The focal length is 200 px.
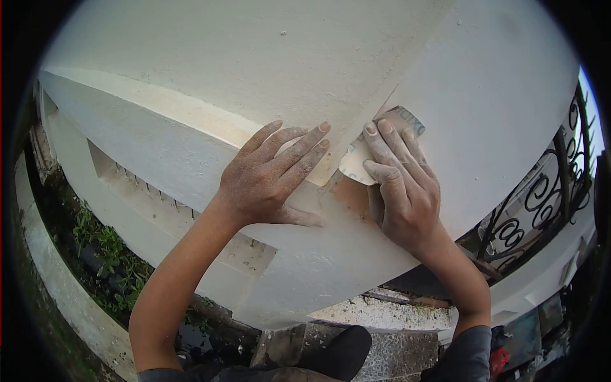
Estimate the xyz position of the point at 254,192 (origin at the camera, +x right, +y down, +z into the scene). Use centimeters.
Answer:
(-5.9, -0.7, 19.8)

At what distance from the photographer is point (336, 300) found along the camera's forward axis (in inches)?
18.09

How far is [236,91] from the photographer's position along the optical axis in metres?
0.216

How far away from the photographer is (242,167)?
0.639 feet

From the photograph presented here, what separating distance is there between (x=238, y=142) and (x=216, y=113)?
0.231ft

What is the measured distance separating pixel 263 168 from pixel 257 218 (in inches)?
2.49

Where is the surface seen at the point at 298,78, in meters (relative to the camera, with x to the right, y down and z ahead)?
(-0.014, -0.140, 0.196)

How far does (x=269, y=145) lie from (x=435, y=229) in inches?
7.58

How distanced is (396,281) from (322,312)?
0.308m

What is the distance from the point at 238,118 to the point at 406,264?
1.203ft

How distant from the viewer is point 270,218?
0.227m

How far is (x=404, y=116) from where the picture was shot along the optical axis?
0.487 feet

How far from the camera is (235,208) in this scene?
214mm

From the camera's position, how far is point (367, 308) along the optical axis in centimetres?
70.4

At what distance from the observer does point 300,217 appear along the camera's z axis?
0.242 m

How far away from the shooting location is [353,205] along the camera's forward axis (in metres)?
0.234

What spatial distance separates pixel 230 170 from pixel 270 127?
6.5 centimetres

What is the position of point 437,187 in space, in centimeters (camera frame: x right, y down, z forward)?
(12.0, -1.1, 15.8)
